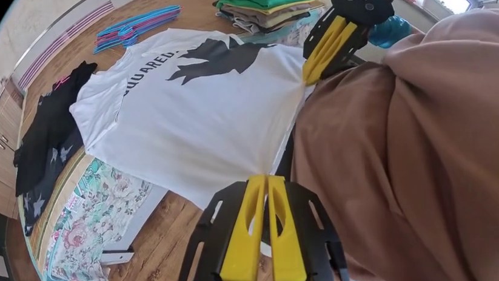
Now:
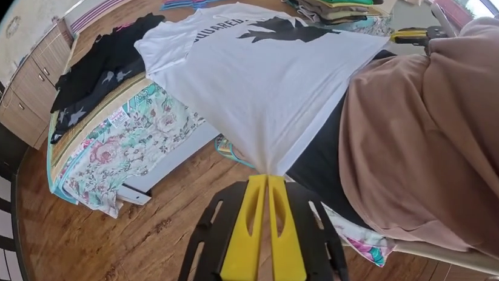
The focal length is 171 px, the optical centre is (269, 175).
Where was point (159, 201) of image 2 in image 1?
[142, 253]
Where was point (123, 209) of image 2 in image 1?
[112, 271]
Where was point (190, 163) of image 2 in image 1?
[161, 209]
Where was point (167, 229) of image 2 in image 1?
[158, 279]
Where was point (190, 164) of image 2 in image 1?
[162, 209]
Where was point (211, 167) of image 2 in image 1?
[183, 208]
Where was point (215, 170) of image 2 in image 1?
[187, 210]
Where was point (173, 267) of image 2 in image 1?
out of view
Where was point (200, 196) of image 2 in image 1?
[181, 240]
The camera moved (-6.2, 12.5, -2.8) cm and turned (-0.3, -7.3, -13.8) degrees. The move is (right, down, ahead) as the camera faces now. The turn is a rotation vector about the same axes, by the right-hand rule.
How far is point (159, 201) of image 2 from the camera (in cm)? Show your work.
Same point in image 1: (142, 253)
Lens distortion: too large to triangulate
Depth by eye ≈ 90.1 cm
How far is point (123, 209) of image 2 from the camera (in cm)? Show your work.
Same point in image 1: (112, 271)
Lens distortion: too large to triangulate
Depth by eye ≈ 85.4 cm
